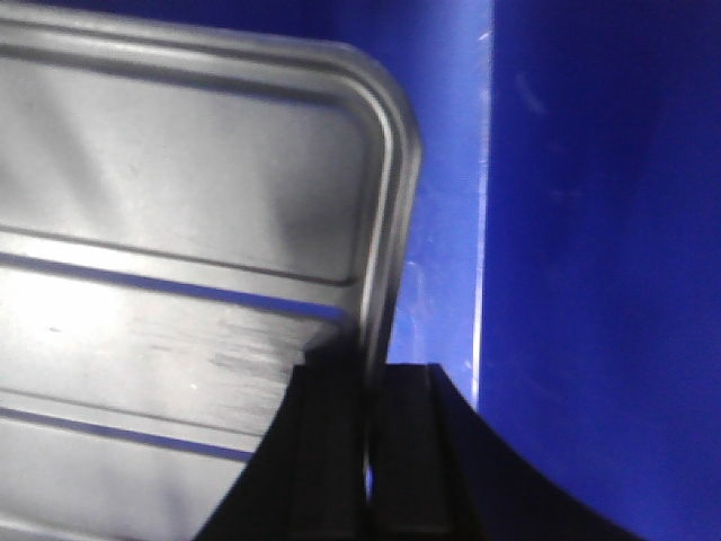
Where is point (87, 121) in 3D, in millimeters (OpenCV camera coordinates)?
(-52, -25, 106)

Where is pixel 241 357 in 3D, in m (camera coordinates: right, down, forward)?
(-0.026, 0.024, 0.125)

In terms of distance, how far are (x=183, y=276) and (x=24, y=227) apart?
0.035 m

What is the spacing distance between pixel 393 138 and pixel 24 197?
0.254 ft

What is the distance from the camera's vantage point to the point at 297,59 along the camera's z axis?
0.094 metres

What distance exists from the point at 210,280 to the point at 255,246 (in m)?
0.014

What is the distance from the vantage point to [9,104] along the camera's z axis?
107mm

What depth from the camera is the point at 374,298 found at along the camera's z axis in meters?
0.110

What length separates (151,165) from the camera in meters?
0.108

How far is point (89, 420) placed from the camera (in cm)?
14.0

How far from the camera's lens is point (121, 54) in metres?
0.099

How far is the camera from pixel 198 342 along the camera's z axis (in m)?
0.125

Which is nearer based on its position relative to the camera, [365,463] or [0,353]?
[365,463]

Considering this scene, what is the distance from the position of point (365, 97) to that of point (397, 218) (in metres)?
0.023

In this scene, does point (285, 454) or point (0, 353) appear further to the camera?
point (0, 353)

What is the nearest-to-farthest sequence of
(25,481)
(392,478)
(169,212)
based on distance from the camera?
(392,478)
(169,212)
(25,481)

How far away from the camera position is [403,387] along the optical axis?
102mm

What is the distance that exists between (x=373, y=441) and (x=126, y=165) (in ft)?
0.229

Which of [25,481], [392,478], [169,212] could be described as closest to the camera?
[392,478]

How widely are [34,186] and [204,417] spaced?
0.064 m

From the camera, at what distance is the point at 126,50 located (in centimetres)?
9.8

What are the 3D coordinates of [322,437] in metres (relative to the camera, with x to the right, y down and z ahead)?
(-0.006, 0.030, 0.089)

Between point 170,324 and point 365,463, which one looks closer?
point 365,463
